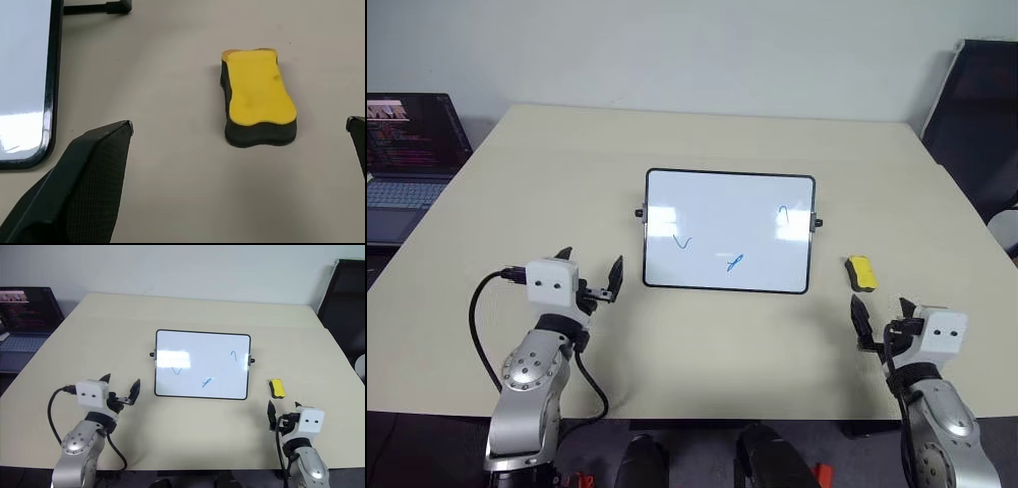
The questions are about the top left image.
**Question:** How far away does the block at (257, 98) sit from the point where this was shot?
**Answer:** 18.1 centimeters

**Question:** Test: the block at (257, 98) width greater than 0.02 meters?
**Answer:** yep

